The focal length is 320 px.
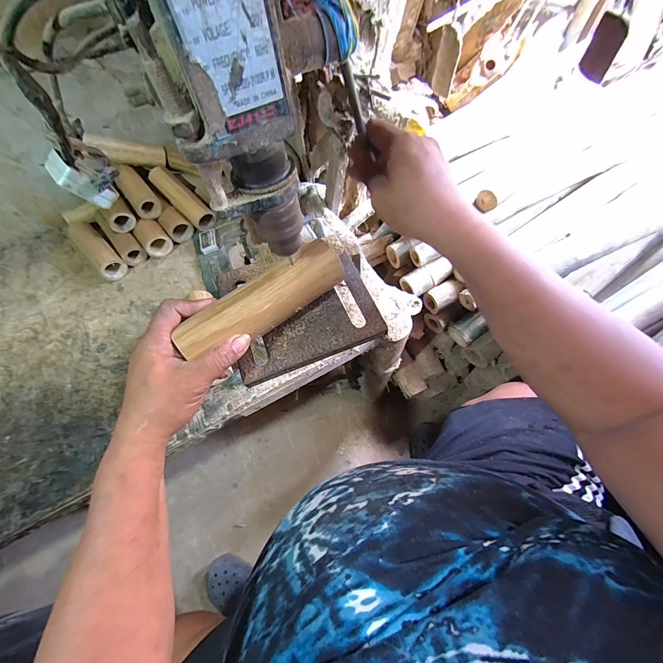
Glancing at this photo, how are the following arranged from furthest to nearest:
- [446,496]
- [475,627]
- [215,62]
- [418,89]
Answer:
1. [418,89]
2. [446,496]
3. [475,627]
4. [215,62]

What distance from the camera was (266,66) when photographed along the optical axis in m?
0.16

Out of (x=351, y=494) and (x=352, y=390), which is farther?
(x=352, y=390)

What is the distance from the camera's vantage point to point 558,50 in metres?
1.13

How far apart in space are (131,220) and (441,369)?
833 mm

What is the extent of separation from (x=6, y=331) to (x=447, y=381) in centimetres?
104.2

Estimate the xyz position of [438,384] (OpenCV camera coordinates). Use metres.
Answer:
(0.305, 0.153, 0.909)

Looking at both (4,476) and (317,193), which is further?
(317,193)

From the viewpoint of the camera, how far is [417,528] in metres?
0.29

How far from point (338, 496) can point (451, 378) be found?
0.65 m

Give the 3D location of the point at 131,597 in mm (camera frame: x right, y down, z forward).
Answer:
(-150, 200, 238)

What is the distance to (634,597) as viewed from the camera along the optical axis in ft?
0.67

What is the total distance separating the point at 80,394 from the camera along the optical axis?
1.891 feet

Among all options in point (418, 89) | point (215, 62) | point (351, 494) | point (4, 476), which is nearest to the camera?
point (215, 62)

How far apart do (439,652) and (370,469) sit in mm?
181

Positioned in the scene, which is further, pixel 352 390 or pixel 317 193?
pixel 352 390

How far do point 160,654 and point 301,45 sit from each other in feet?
1.47

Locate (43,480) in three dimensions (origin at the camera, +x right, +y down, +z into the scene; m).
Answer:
(-0.466, 0.241, 0.514)

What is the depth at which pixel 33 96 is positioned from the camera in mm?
239

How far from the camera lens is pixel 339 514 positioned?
1.085ft

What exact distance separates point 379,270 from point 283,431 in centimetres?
59.2

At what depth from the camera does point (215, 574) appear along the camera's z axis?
2.735 ft

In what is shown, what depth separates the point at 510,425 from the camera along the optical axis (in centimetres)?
51.5
